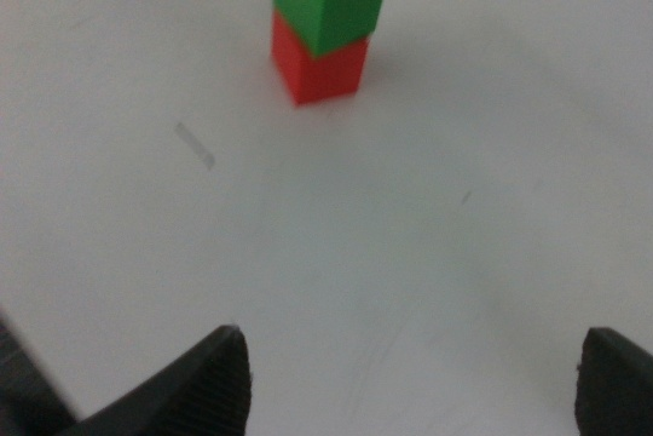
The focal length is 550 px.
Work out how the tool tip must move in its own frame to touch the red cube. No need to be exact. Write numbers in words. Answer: fifty-two millimetres to the left, thirty-seven millimetres up and two hundred eighty-five millimetres forward
